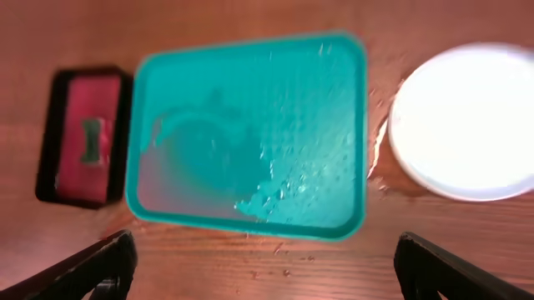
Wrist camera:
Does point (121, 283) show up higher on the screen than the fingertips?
No.
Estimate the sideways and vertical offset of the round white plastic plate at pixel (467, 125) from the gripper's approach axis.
25.5 cm right, 4.2 cm down.
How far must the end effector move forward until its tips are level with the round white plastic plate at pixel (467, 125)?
25.1 cm.
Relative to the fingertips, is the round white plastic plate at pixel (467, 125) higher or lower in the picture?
Higher.
